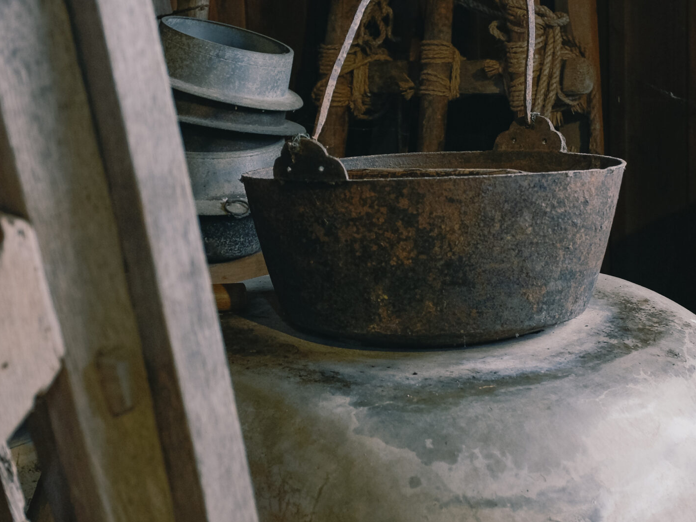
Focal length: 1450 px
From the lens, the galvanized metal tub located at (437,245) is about 102 cm away.
